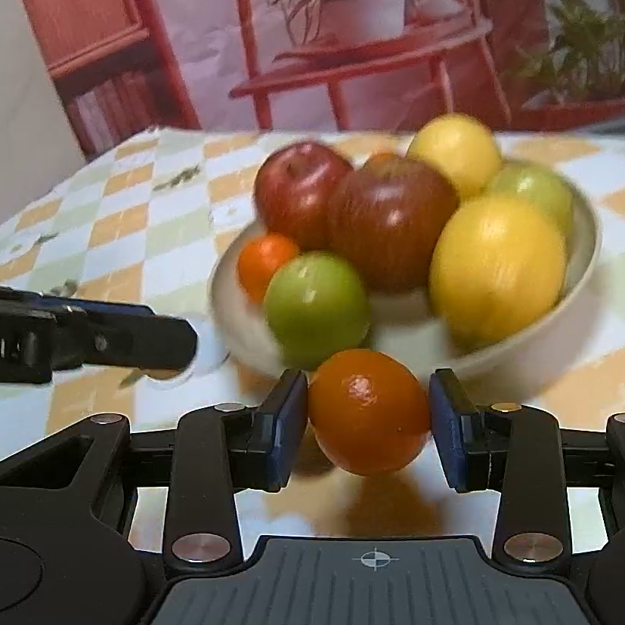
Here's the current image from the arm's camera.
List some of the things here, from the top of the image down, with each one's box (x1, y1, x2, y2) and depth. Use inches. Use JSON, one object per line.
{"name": "yellow fruit", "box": [407, 114, 503, 201], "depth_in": 11.5}
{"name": "red apple", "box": [254, 140, 353, 251], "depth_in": 11.4}
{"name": "red apple", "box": [329, 155, 459, 293], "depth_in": 9.6}
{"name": "green apple", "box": [486, 162, 574, 240], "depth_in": 10.2}
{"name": "white bowl", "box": [209, 185, 601, 400], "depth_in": 10.1}
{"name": "yellow fruit", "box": [429, 194, 566, 348], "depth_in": 8.2}
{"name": "green apple", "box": [263, 252, 370, 370], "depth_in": 8.9}

